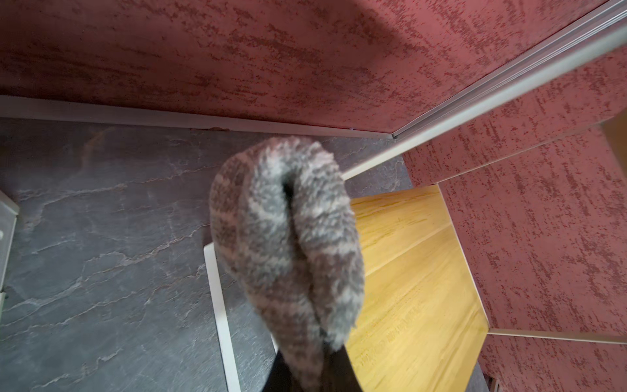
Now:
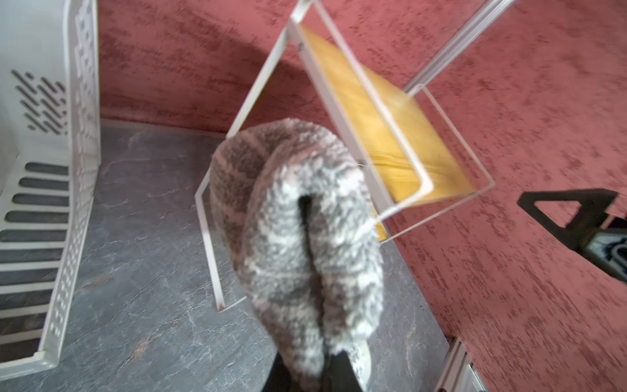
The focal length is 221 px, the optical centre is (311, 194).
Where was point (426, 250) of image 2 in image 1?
[480, 281]
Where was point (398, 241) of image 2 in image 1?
hidden
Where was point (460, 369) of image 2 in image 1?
out of view
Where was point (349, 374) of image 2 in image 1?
on the gripper
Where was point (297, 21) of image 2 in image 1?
out of view
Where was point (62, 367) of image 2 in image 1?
out of view
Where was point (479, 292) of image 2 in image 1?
[542, 347]
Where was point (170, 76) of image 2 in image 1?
[157, 25]
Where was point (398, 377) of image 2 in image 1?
out of view
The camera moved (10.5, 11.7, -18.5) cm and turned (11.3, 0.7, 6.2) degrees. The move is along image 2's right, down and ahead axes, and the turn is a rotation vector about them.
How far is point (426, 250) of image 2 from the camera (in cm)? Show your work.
Match in image 1: (480, 281)
Lens distortion: small
Corrected for the turn = (480, 281) rotated by (-11.3, -0.7, -6.2) degrees = (503, 314)
Parallax in x = 503 − 426 = 77 px
Pixels from centre = 503 − 311 = 192 px
Depth = (focal length × move right − pixels from centre × move ahead) / parallax = (221 × 10.5 − 192 × (-18.5)) / 77 = (2320.5 − (-3552)) / 77 = 5872.5 / 77 = 76.3 cm
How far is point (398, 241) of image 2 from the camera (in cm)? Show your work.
Match in image 1: hidden, so can't triangulate
Estimated depth ≈ 83.8 cm
